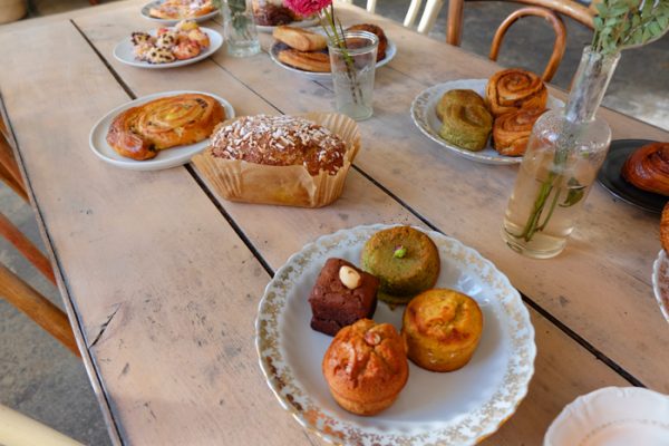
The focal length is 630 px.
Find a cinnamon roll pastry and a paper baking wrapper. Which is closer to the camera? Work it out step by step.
Cinnamon roll pastry: at (164, 125), depth ~ 80.3 cm
Paper baking wrapper: at (281, 177), depth ~ 70.8 cm
Depths: 70.8 < 80.3
Closer: paper baking wrapper
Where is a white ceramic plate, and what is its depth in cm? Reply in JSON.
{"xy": [435, 124], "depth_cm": 82.6}
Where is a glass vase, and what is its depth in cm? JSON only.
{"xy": [560, 164], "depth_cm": 60.4}
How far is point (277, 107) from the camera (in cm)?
90.9
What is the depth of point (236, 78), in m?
1.00
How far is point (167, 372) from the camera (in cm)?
57.3
